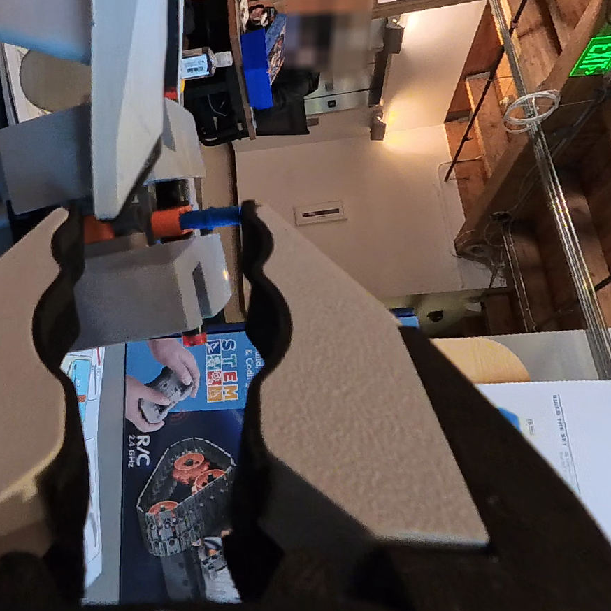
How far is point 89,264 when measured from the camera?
137 millimetres

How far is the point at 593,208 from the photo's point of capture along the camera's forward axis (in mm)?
5613

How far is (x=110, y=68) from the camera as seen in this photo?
0.397 ft

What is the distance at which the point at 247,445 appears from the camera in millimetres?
77

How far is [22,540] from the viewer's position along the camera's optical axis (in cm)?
6.5

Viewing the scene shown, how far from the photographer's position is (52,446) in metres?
0.069

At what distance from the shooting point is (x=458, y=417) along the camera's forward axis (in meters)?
0.086

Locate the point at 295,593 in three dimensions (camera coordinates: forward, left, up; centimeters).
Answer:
(6.1, 0.2, -2.9)

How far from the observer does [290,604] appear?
5.7cm

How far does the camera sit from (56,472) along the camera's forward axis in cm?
6.7
